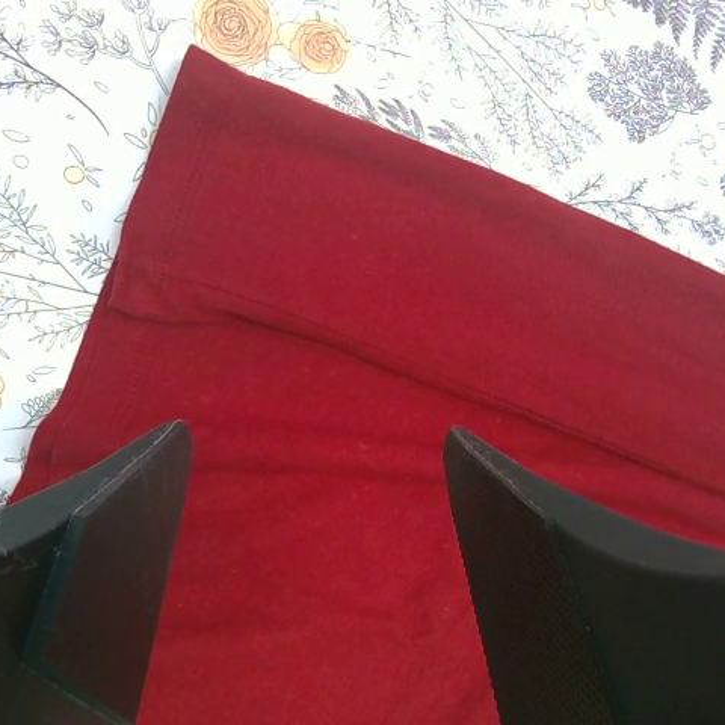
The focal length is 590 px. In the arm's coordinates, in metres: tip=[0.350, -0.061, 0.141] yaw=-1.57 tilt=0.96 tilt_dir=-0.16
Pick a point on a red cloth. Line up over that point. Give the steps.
Red cloth: pixel (331, 293)
Spot straight below the gripper: (255, 425)
Error right in the image ~ 0.032 m
Error up in the image ~ 0.060 m
Image right, in the arm's axes = (cos(yaw), sin(yaw)) = (cos(-1.57), sin(-1.57)) = (0.001, -1.000)
Image up, in the arm's axes = (-sin(yaw), cos(yaw)) = (1.000, 0.001)
Move = error right * image right + error up * image up = 0.032 * (0.001, -1.000) + 0.060 * (1.000, 0.001) = (0.060, -0.032) m
Goal = tip + move = (0.350, -0.061) + (0.060, -0.032) = (0.410, -0.093) m
Distance to move = sqrt(0.060**2 + (-0.032)**2) = 0.068 m
Already lined up (within 0.02 m)? 0.068 >= 0.02, so no
